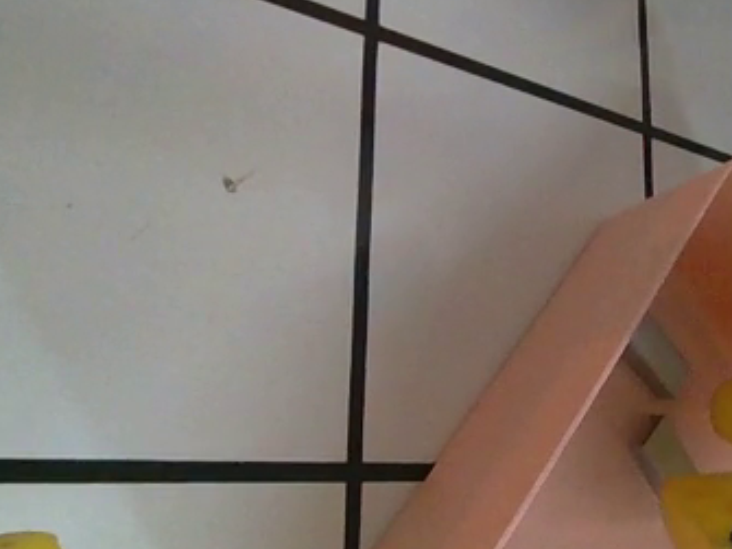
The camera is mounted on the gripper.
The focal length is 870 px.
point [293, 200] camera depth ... 7.2 inches
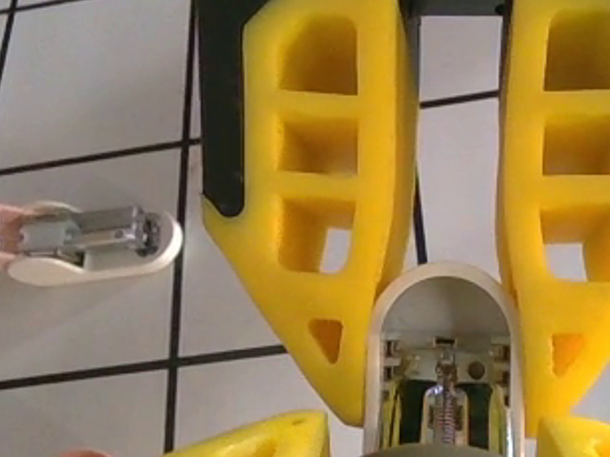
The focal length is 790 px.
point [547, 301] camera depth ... 4.0 inches
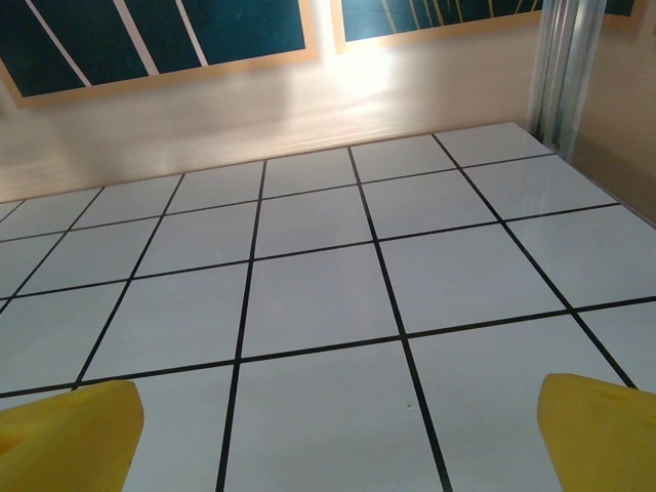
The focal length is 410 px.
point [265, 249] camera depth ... 13.1 inches
